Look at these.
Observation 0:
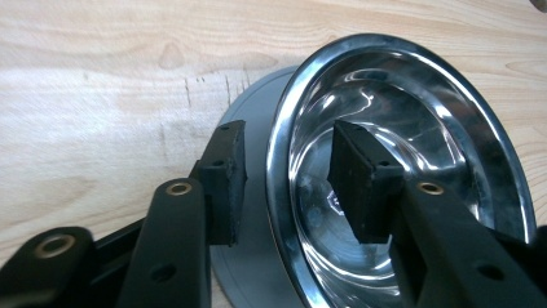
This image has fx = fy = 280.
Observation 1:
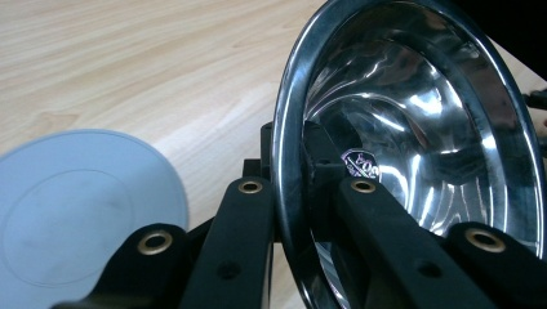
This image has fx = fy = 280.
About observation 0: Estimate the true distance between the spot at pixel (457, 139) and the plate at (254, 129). Roughly 0.109 metres.
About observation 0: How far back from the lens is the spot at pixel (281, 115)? The spot at pixel (281, 115) sits about 0.090 metres away.
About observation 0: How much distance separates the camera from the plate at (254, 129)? The camera is 0.142 metres from the plate at (254, 129).
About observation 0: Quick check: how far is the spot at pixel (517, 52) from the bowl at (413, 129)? Around 0.229 metres.
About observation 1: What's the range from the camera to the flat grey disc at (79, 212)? It's 0.207 metres away.
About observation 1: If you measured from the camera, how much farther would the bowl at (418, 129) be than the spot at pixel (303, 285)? 0.069 metres behind.
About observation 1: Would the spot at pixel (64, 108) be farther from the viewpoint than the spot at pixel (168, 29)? no
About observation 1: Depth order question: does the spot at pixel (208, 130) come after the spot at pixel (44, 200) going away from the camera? yes
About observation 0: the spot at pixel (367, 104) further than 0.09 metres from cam yes
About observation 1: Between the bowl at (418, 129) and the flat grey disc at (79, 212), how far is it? I'd say 0.236 metres.
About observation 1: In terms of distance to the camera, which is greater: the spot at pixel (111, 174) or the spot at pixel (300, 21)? The spot at pixel (300, 21) is more distant.
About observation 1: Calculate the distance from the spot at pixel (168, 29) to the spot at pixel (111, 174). Roughly 0.181 metres in a straight line.
